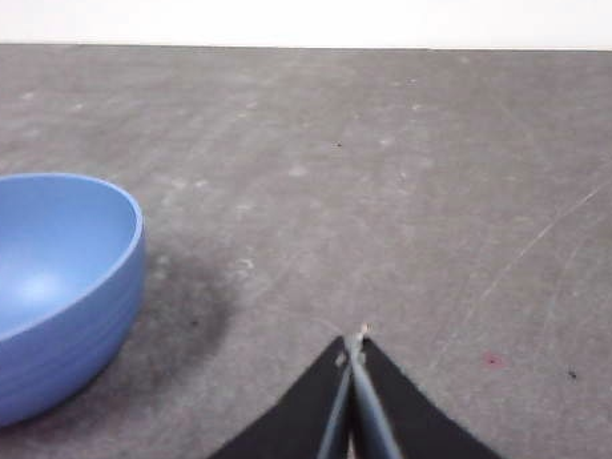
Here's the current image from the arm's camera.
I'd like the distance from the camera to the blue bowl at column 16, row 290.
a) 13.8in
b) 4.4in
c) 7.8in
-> a
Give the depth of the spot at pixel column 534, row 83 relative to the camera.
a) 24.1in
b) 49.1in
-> a
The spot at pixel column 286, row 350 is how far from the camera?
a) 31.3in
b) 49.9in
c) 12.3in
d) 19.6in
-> c
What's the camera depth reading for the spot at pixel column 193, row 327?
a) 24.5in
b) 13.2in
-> b
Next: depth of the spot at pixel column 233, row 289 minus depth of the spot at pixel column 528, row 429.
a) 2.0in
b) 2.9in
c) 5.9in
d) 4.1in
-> d
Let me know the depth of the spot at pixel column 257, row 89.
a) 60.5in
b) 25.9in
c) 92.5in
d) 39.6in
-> b
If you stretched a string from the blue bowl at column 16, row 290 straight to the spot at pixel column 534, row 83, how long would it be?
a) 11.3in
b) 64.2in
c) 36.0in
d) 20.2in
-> d
